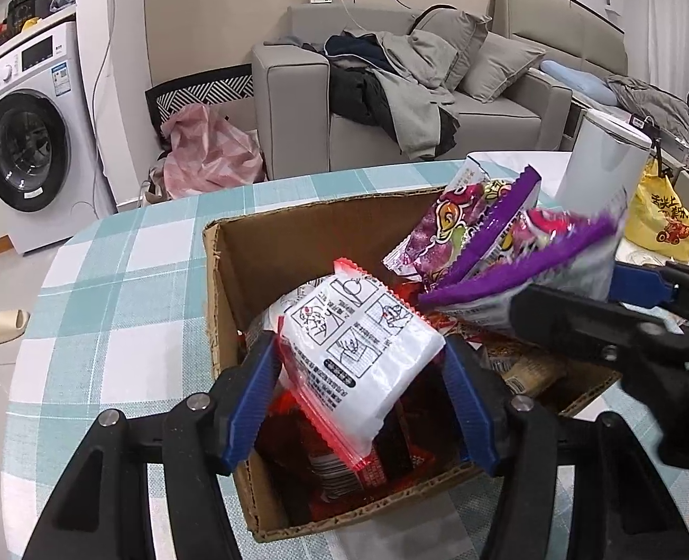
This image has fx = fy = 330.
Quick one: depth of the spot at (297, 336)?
The spot at (297, 336) lies at roughly 115 mm from the camera.
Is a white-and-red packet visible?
Yes.
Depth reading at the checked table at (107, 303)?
The checked table at (107, 303) appears at a camera distance of 272 mm.
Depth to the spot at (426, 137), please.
From where the picture was taken, the spot at (426, 137) is about 944 mm away.
